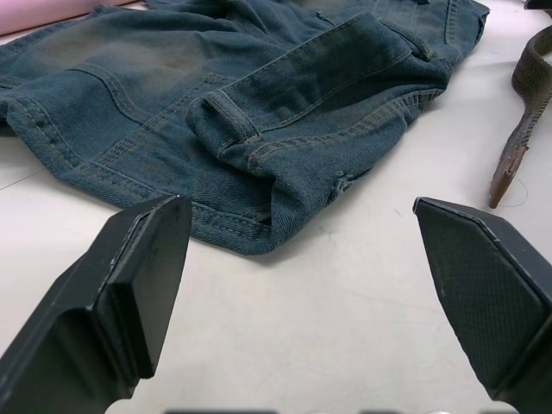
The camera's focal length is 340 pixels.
From the camera's viewpoint, the farther of the spot at pixel x=30, y=96 and the spot at pixel x=191, y=80 is the spot at pixel x=191, y=80.
Seen from the camera, the spot at pixel x=46, y=177 lies further off than the spot at pixel x=348, y=230 by about three centimetres.
From where the picture was taken, the spot at pixel x=50, y=114 is about twenty-one centimetres away.
As the crow flies, the spot at pixel x=237, y=104 to the spot at pixel x=30, y=96 is thirteen centimetres.
